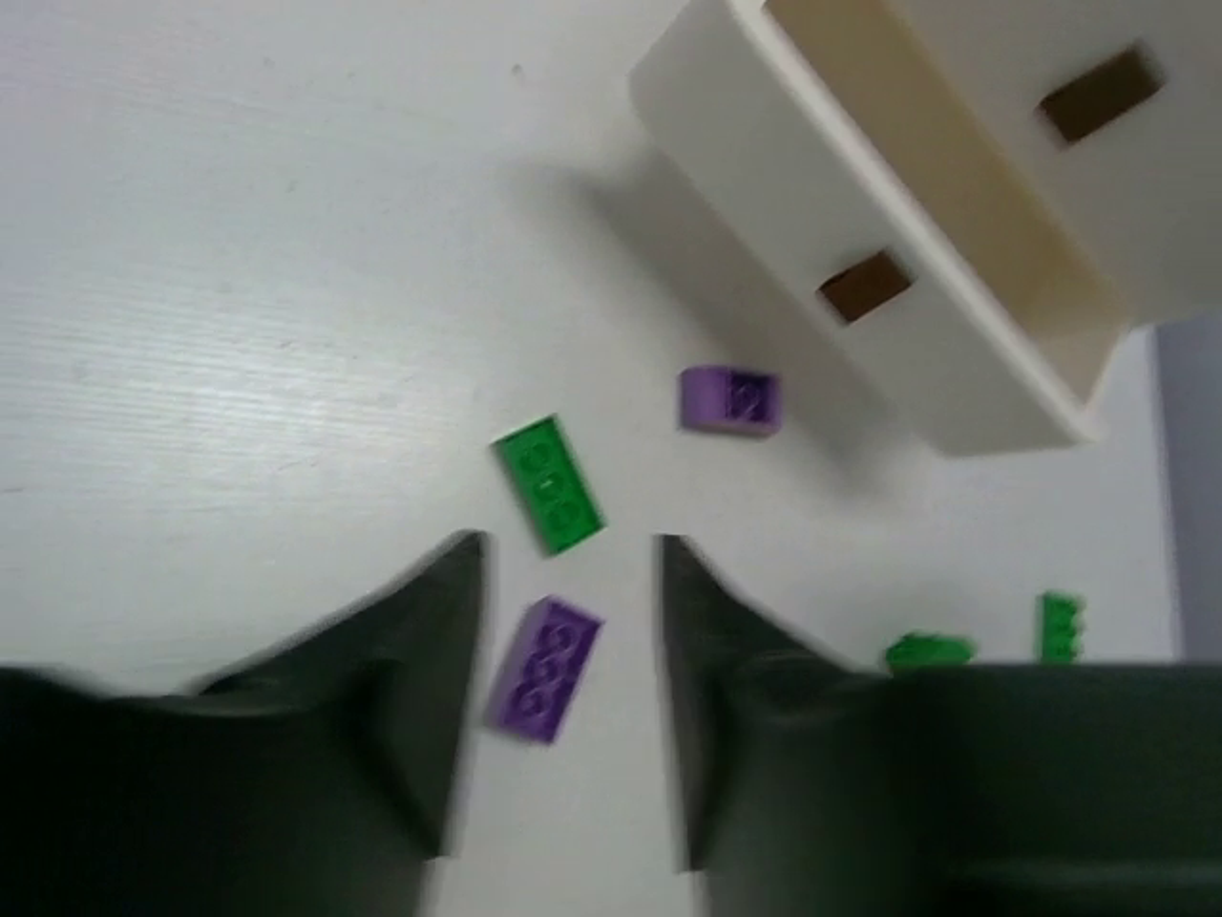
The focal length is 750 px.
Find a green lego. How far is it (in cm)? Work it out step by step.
Position in the image: (537, 457)
Endpoints: (523, 428), (580, 540)
Size in pixels = √((580 − 523)² + (540 − 428)²) = 126 px
True size ≈ 6.3 cm
Distance from the camera = focal length × true size / size in pixels = 750 × 6.3 / 126 = 37.5 cm
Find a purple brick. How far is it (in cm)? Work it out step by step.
Position in the image: (541, 673)
Endpoints: (517, 732), (568, 605)
Size in pixels = √((568 − 517)² + (732 − 605)²) = 137 px
True size ≈ 6.2 cm
Distance from the camera = focal length × true size / size in pixels = 750 × 6.2 / 137 = 33.9 cm
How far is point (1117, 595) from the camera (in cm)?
58.7
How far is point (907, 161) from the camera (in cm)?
38.5
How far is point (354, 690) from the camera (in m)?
0.074
